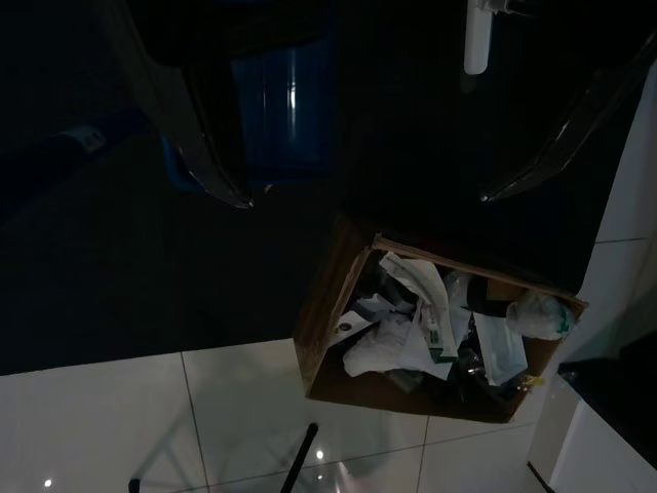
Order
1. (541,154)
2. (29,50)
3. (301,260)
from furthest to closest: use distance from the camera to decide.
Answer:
(301,260) > (29,50) > (541,154)

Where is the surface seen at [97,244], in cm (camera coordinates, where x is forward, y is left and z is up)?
(52.1, 30.1, 0.8)

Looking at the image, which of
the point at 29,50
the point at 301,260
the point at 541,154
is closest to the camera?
the point at 541,154

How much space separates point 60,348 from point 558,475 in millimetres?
1203

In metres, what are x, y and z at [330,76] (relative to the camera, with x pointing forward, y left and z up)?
(0.510, -0.001, 0.220)

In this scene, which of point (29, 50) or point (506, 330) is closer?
point (29, 50)

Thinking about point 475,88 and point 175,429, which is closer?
point 475,88

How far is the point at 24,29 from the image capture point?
417mm

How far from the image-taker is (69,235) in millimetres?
508

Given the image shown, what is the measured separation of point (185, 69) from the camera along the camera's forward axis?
0.213ft

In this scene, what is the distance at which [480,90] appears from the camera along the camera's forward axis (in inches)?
21.78

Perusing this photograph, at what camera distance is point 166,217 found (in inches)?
20.75

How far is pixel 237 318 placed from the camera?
622 millimetres

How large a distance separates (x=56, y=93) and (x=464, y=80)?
49.7 cm

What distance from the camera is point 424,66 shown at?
0.525 metres

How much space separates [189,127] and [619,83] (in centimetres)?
7.8

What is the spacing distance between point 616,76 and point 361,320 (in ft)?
1.937

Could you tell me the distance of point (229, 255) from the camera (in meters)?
0.570

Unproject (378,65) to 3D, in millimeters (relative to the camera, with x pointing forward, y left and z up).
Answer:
(515, -62, 237)

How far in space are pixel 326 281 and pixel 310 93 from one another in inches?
10.40

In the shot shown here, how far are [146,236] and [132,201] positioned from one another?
4.9cm

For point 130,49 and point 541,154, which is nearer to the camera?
point 130,49

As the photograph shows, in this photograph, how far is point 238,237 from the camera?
562mm
